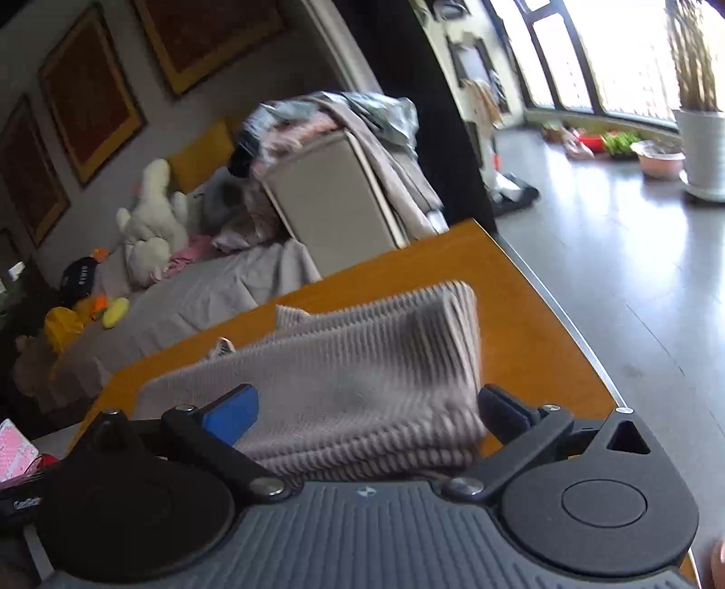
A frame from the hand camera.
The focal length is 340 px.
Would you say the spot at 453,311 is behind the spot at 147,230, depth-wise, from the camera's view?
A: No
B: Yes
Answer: A
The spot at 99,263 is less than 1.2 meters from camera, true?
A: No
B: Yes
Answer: A
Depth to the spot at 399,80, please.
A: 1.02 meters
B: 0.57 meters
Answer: A
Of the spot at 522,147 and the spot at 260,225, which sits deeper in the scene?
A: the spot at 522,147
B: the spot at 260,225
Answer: A
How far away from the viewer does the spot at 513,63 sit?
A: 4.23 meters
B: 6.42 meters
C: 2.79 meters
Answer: C
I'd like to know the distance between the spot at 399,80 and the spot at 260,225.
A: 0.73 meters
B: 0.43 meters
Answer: A
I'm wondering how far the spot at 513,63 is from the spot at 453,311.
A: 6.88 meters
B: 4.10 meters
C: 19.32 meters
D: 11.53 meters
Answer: B
